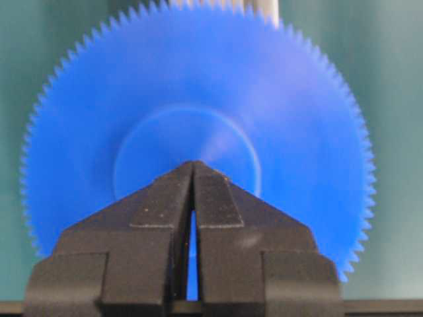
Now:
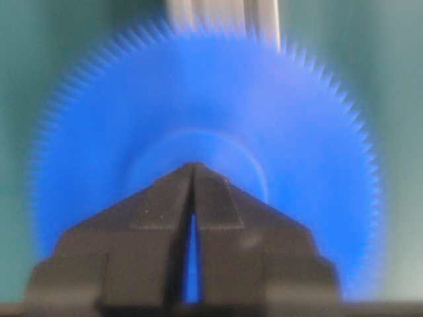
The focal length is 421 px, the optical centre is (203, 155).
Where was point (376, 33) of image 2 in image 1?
[370, 28]
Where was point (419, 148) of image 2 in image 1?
[413, 142]
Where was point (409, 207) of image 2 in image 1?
[404, 202]
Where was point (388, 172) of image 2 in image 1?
[383, 166]
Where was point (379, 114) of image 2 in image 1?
[373, 108]
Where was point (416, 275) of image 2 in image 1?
[412, 274]
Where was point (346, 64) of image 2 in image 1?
[340, 57]
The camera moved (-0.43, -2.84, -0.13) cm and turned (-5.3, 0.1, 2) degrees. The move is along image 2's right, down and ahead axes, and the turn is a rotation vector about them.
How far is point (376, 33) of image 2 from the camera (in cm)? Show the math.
Same point in image 1: (370, 28)
Lens distortion: small
Corrected for the turn = (370, 28) rotated by (5.3, -0.1, -2) degrees = (369, -22)
Parallax in y = -22 - 33 = -55 px
Pixels from centre = -22 - 155 = -177 px
Depth = (focal length * move down - pixels from centre * move ahead) / parallax = (421 * (-2.84) - (-177) * (-0.13)) / (-55) = (-1195.64 - 23.01) / (-55) = -1218.65 / (-55) = 22.2 cm
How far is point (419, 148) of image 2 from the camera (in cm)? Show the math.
Same point in image 1: (413, 142)
Lens distortion: small
Corrected for the turn = (413, 142) rotated by (5.3, -0.1, -2) degrees = (412, 95)
Parallax in y = 95 - 148 = -53 px
Pixels from centre = 95 - 155 = -60 px
Depth = (focal length * move down - pixels from centre * move ahead) / parallax = (421 * (-2.84) - (-60) * (-0.13)) / (-53) = (-1195.64 - 7.8) / (-53) = -1203.44 / (-53) = 22.7 cm
